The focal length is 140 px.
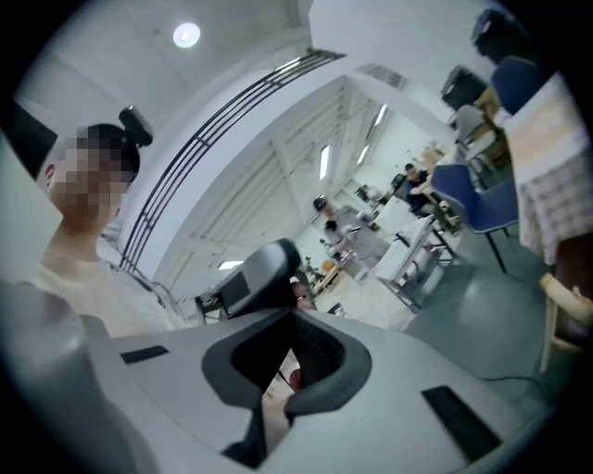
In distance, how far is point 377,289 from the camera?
2.422m

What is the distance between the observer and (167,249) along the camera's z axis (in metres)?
1.404

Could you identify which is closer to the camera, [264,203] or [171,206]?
[171,206]

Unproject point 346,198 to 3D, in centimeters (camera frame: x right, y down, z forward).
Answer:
(201.1, -153.9, 485.0)

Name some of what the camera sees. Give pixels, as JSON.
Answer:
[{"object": "cloth", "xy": [556, 156]}, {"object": "wooden backrest", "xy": [568, 299]}]

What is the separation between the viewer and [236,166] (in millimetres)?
1458

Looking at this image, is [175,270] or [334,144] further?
[334,144]

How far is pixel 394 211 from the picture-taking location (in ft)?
11.242

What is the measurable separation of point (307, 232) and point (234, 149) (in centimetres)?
377.9

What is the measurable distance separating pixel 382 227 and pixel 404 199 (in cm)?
243.9

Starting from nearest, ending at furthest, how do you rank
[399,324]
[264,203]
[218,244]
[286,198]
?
1. [399,324]
2. [218,244]
3. [264,203]
4. [286,198]

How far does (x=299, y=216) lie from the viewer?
16.229 feet

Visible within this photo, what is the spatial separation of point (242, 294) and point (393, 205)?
14.544 feet

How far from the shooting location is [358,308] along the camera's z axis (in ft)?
8.090

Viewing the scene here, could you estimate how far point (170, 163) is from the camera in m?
1.708

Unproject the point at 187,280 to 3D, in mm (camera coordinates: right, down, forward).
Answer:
(-2171, 844, 2463)

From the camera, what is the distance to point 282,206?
3.653m

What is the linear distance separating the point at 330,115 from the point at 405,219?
321.4 centimetres
